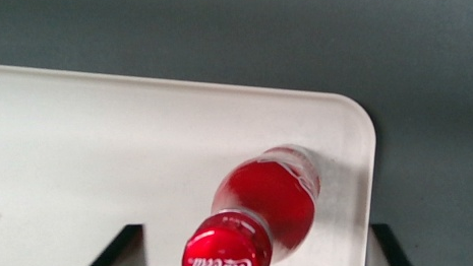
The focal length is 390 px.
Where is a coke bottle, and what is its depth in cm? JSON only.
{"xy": [259, 220], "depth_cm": 14.7}
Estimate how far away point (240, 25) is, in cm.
31.8
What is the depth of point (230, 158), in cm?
31.3
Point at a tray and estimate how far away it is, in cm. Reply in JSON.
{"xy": [63, 156], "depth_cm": 32.7}
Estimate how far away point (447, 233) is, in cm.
29.5
